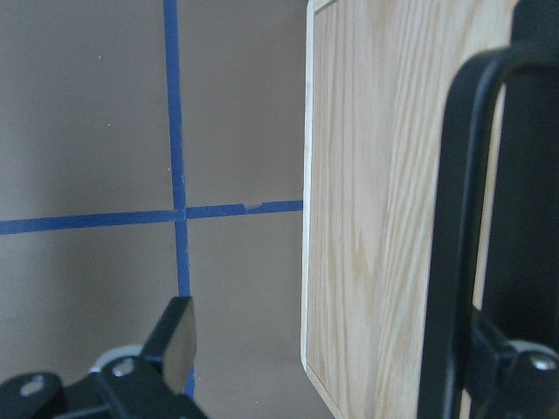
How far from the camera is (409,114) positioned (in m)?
0.215

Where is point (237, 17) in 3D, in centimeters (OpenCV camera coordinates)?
(-3.9, -15.0, 32.2)

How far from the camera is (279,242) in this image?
1.222 feet

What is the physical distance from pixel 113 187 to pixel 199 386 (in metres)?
0.198

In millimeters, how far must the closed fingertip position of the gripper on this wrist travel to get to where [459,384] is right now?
56

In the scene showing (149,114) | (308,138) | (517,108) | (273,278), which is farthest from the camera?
(273,278)

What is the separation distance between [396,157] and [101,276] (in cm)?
24.9

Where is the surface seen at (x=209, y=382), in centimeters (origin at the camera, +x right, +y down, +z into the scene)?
(-7.2, 16.2, 37.9)

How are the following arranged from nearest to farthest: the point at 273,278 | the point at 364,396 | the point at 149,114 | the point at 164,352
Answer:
the point at 164,352 → the point at 364,396 → the point at 149,114 → the point at 273,278

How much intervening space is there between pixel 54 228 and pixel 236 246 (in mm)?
143

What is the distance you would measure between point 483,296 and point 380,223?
0.339 feet

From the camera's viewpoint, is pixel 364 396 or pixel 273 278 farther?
pixel 273 278

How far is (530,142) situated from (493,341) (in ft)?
0.212

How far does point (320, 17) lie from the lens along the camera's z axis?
31.2cm

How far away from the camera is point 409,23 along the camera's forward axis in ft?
0.688

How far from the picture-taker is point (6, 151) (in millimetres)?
292

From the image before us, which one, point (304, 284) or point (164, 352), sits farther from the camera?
point (304, 284)

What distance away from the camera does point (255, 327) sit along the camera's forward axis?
382 mm

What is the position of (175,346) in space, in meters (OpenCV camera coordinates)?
(-0.033, 0.041, 0.120)

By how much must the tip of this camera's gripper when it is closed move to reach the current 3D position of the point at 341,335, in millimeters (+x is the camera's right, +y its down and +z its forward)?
(31, 59, 153)

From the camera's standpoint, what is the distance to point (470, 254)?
0.120 metres

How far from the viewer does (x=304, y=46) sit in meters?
0.343

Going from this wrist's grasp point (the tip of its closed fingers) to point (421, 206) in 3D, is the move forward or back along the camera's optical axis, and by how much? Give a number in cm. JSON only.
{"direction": "forward", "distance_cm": 5.2}

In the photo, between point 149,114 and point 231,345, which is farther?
point 231,345

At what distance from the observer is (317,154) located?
0.336 m

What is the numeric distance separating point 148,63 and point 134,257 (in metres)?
0.154

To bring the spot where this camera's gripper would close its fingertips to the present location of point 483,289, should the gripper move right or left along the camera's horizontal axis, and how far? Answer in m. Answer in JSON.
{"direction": "right", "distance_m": 0.060}
